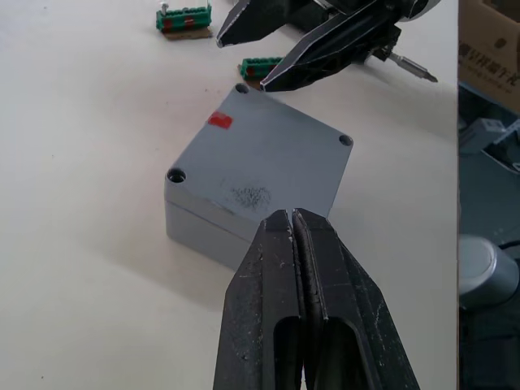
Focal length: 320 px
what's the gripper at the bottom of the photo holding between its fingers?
it doesn't look like it's holding anything, since its fingers are closed together.
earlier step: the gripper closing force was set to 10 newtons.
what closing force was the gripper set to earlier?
it was set to 10 newtons.
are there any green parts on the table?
yes, there are green parts near the back of the table.
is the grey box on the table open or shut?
the grey box is shut.
What's the camera depth reading for the grey box seen at (199, 227)? (Unit: cm)
15.4
